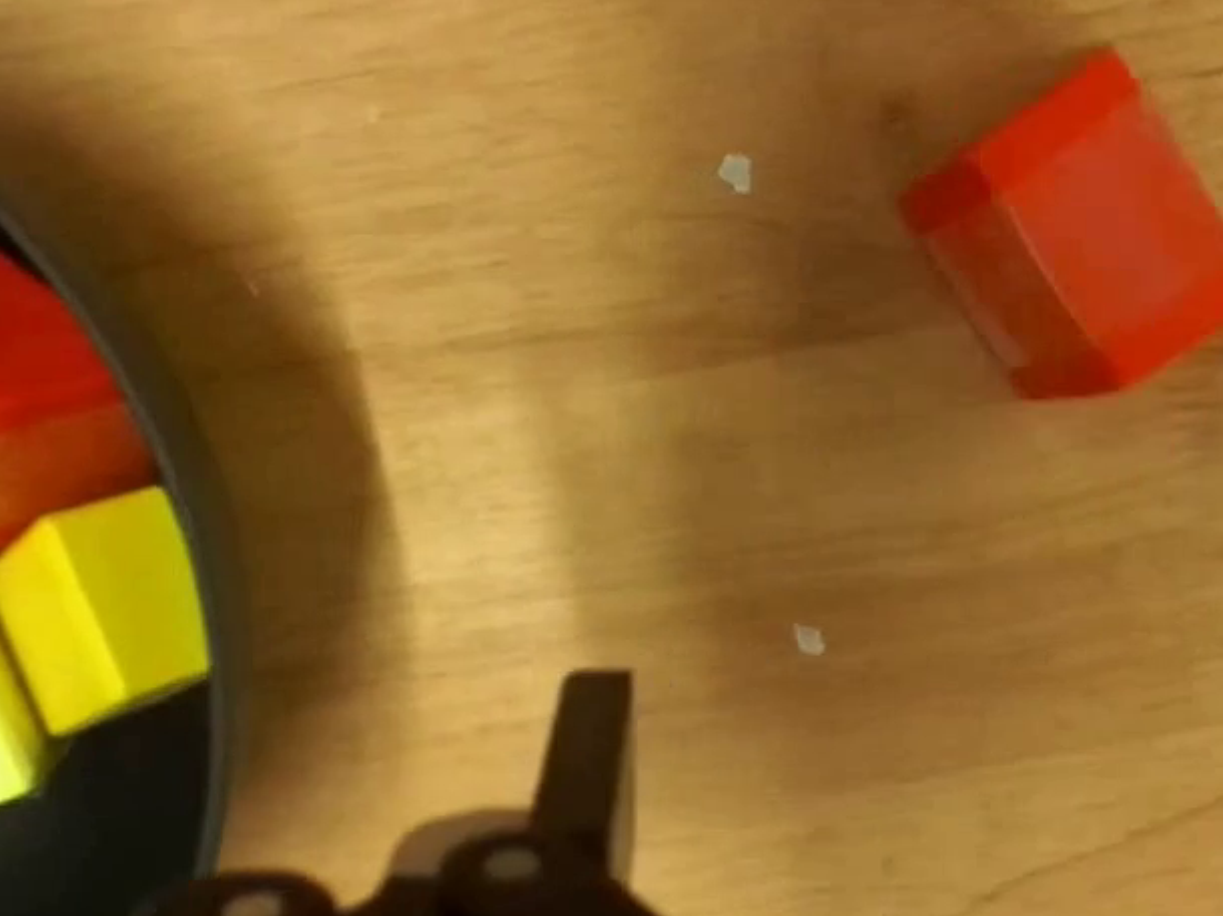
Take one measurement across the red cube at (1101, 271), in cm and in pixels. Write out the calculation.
True size: about 4.0 cm
Edge pixels: (1002, 122), (1165, 367)
Size in pixels = sqrt((1165 - 1002)^2 + (367 - 122)^2) = 294 px
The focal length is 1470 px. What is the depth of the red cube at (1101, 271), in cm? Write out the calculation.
Distance = focal length * true size / size in pixels = 1470 * 4.0 / 294 = 20.0 cm
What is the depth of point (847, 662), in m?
0.249
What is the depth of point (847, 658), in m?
0.249
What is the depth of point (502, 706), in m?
0.251
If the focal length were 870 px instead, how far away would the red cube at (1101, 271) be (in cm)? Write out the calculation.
Distance = focal length * true size / size in pixels = 870 * 4.0 / 294 = 11.8 cm
